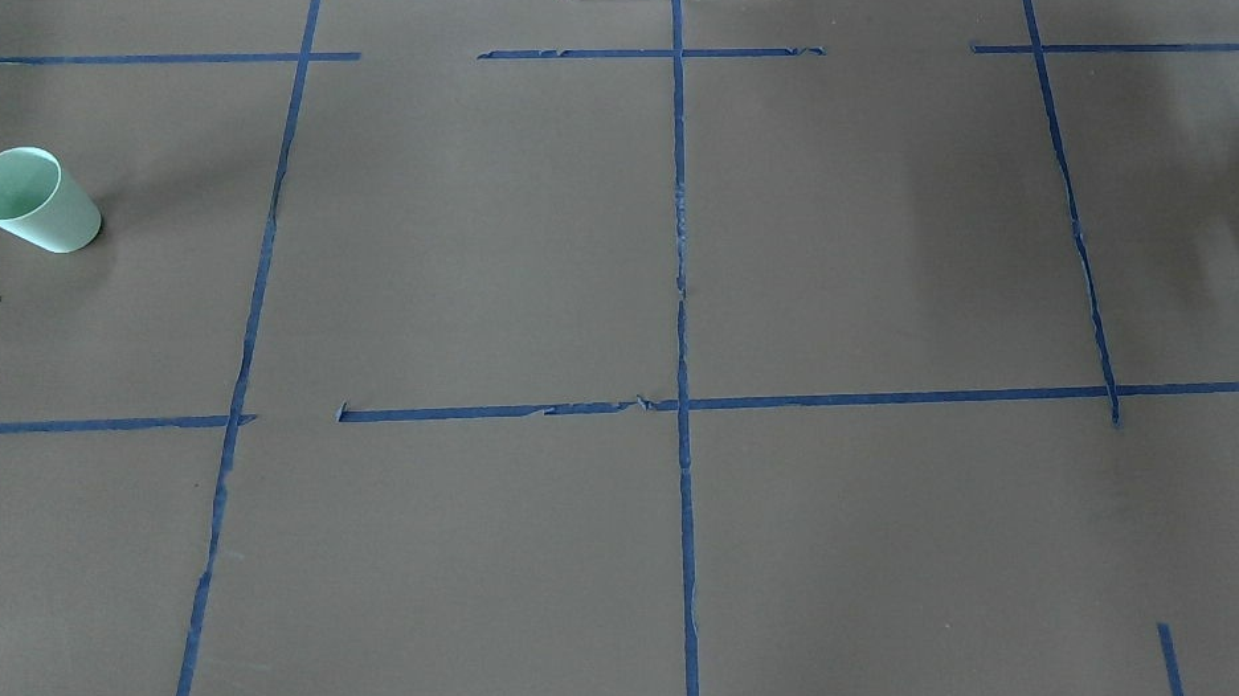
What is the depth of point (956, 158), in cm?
96.0
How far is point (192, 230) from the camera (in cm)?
88.3
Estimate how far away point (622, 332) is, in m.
0.858
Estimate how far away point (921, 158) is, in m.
0.960
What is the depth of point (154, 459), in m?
0.792
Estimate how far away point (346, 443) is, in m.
0.807
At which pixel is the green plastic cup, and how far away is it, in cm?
(27, 192), 84.8 cm
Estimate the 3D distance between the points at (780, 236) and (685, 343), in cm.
14.7
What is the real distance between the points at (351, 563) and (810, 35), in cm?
69.6
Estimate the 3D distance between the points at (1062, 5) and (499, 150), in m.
0.651
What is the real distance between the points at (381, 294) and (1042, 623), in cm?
65.8
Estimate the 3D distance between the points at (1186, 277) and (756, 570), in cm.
51.6
